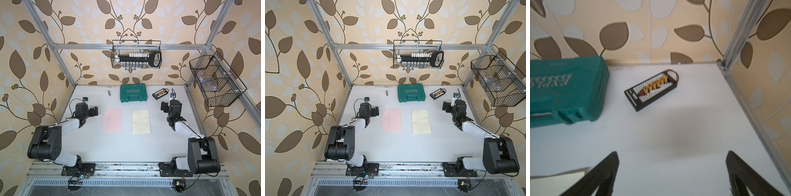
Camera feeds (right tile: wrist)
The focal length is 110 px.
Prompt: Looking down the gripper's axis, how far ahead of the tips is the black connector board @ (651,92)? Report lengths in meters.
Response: 0.209m.

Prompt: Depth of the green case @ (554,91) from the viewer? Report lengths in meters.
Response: 0.237m.

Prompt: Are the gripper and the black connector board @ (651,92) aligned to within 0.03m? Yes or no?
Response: No.

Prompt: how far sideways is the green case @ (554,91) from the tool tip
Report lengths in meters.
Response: 0.252m to the left.

